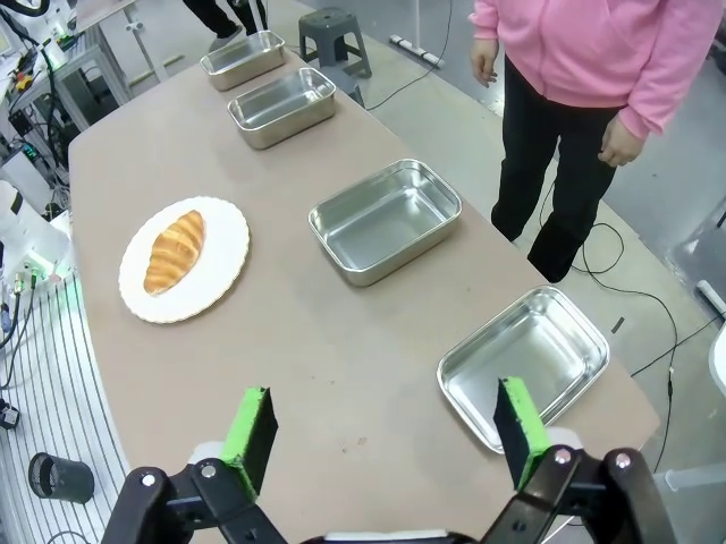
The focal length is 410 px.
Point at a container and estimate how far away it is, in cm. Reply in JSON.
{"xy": [377, 226], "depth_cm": 57.9}
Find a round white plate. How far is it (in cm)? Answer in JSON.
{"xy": [212, 274], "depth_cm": 56.0}
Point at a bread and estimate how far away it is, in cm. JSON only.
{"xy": [177, 246], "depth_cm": 55.3}
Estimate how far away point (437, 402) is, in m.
0.452
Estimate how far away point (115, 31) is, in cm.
280.4
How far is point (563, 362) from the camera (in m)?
0.451
